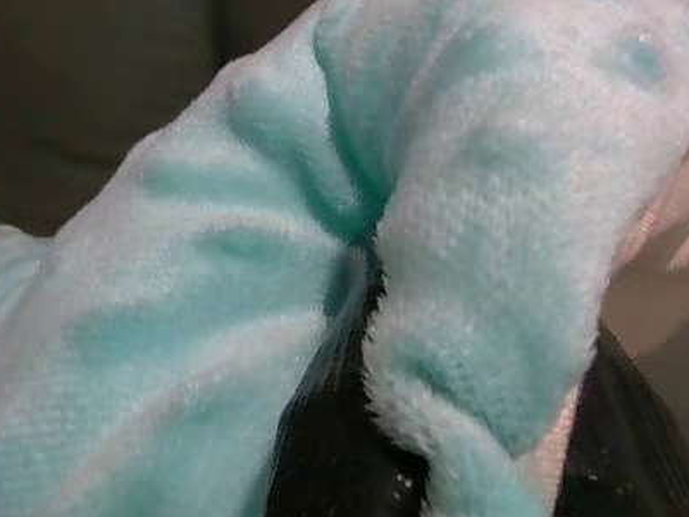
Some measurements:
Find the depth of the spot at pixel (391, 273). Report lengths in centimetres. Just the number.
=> 6.7
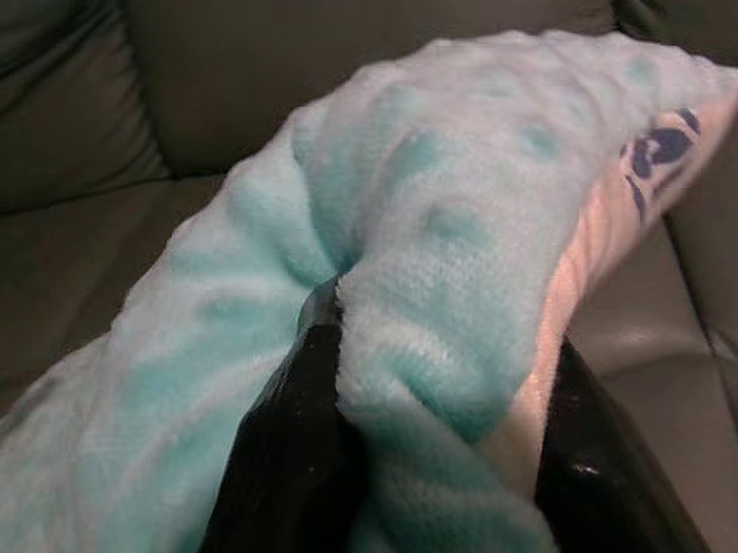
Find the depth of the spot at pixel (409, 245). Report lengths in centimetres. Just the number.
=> 6.6
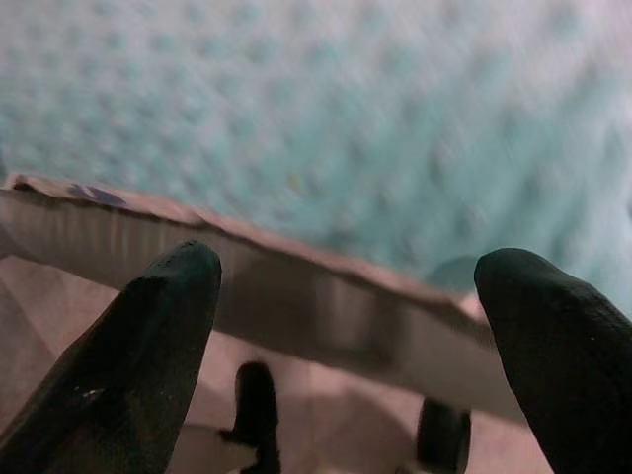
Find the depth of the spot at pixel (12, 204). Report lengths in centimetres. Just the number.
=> 30.5
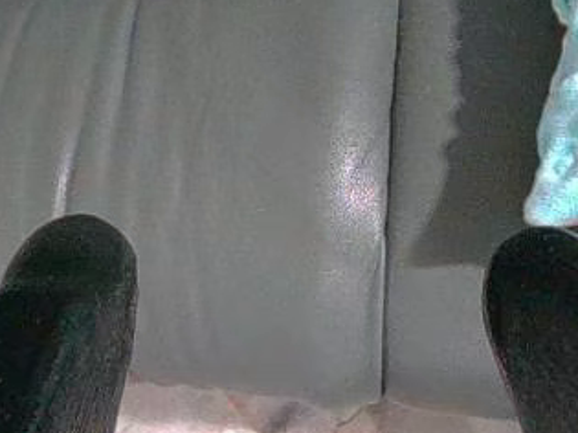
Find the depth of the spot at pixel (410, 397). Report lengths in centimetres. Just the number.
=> 35.5
